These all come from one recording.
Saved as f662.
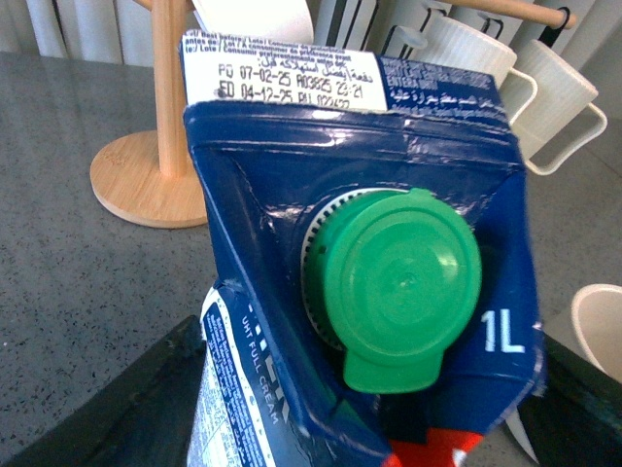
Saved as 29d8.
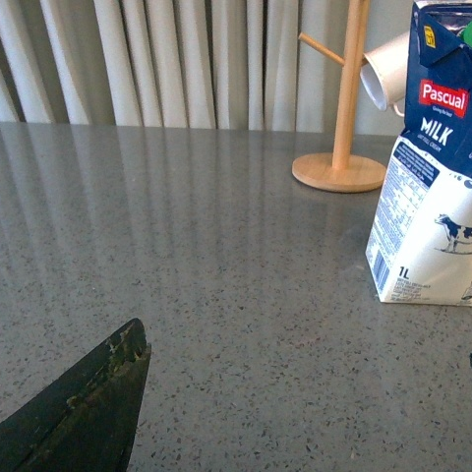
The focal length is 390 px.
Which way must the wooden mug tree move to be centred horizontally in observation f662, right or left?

right

